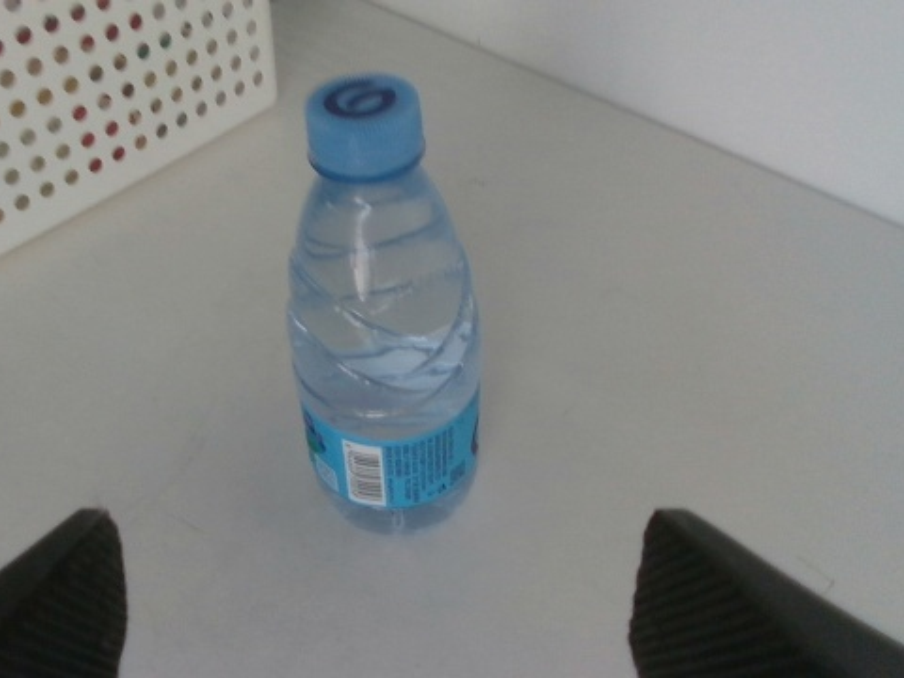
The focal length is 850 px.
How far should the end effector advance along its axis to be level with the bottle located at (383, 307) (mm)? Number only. 135
